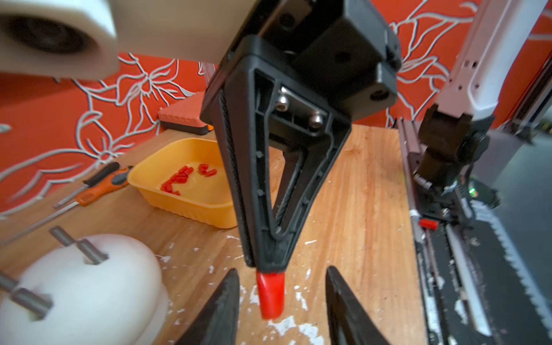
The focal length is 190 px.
**Question:** how far is the hand from the yellow tray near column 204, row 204 at the finger tips
[mm]
**Answer:** 227

